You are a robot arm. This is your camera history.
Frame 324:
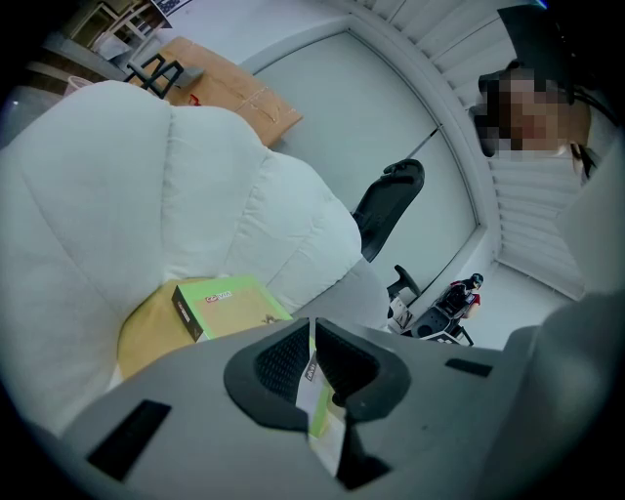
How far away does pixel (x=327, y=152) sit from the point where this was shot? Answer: 118 cm
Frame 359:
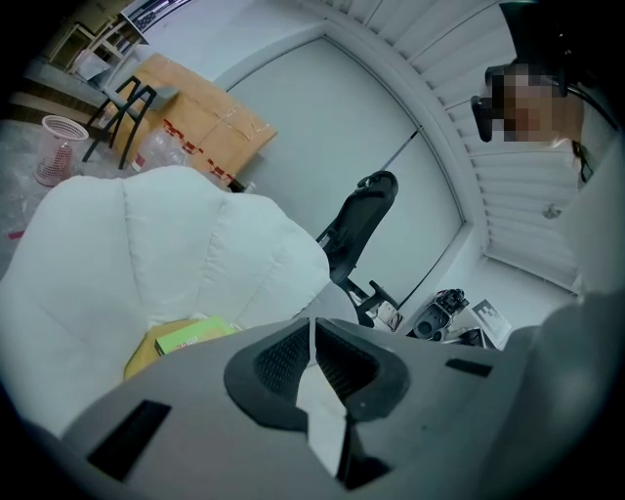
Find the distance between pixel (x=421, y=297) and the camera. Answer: 179 cm
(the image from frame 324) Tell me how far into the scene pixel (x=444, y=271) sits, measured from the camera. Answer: 177 cm
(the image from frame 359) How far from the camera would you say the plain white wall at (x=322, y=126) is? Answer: 114 cm
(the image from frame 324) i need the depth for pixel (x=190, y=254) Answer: 20 cm
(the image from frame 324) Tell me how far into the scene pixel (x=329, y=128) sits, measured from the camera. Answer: 111 cm
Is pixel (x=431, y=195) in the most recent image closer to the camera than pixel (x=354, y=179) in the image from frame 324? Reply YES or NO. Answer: NO
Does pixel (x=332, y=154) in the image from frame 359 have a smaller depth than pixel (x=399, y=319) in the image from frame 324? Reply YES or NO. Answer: YES
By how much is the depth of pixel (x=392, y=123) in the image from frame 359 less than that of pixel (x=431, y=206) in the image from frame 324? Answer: 22 cm
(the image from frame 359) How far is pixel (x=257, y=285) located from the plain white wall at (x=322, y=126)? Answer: 148 cm
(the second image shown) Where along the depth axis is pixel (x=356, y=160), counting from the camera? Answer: 129 cm
